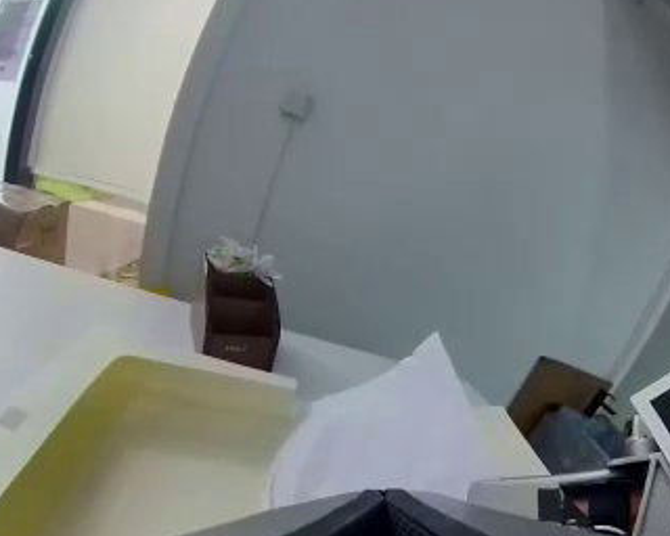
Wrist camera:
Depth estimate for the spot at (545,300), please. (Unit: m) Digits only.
1.155
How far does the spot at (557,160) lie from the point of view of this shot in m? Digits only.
1.025
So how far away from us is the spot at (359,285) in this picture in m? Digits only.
1.119
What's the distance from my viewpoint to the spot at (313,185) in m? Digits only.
1.043
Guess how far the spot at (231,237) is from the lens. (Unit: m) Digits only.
1.074
